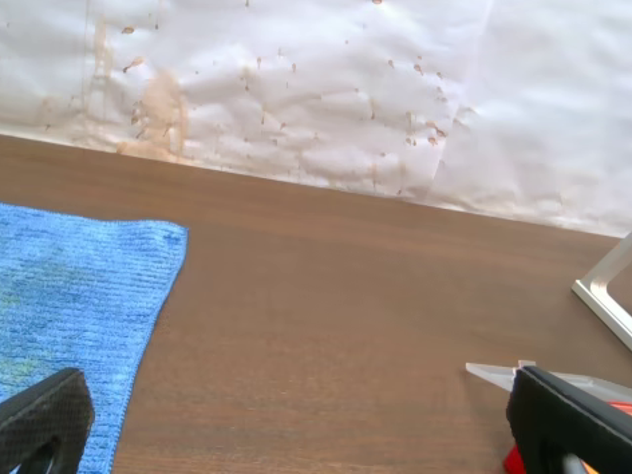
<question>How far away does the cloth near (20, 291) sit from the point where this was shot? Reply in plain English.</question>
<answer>Its depth is about 332mm.</answer>
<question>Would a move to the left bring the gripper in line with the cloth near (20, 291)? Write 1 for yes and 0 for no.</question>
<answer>1</answer>
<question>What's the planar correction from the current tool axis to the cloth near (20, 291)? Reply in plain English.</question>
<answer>It's 220mm to the left and 113mm down in the gripper's frame.</answer>
